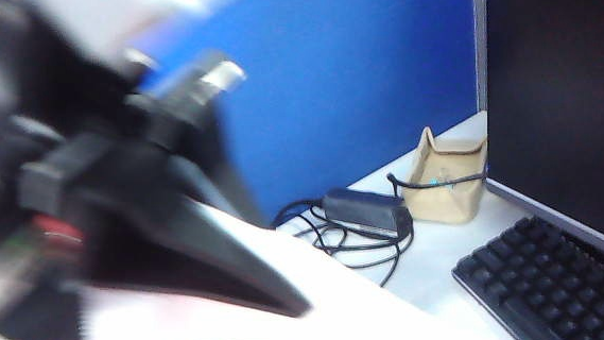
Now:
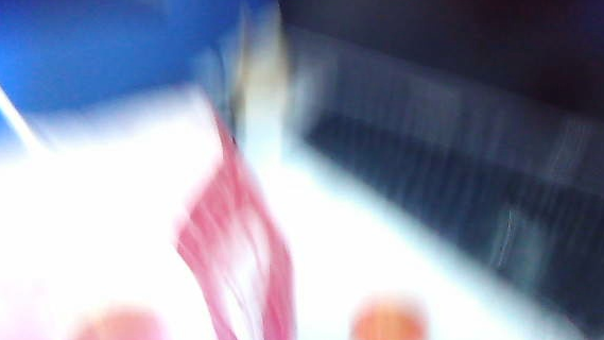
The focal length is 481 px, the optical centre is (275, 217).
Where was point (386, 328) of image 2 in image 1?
out of view
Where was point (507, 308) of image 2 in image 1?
out of view
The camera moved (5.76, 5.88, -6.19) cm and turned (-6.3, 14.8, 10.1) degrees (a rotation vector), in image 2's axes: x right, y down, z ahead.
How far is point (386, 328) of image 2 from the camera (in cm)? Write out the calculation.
Same point in image 1: out of view, so can't triangulate
Depth by eye ~ 43.8 cm
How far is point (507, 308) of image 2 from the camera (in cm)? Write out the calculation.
Same point in image 1: out of view, so can't triangulate
Depth by eye ~ 46.7 cm
